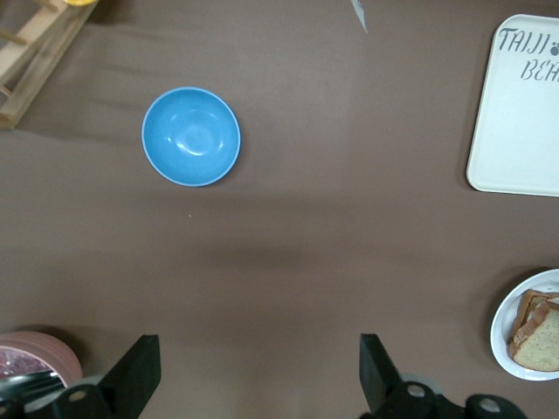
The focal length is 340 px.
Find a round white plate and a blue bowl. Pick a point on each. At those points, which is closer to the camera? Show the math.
Round white plate: pixel (546, 281), depth ≈ 57.6 cm
Blue bowl: pixel (190, 133), depth ≈ 49.8 cm
Compare the depths: 49.8 < 57.6
Closer to the camera: blue bowl
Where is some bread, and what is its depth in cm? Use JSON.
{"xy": [534, 344], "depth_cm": 58.2}
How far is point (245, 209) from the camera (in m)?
0.54
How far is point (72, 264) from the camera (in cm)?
54.6
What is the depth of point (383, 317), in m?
0.60
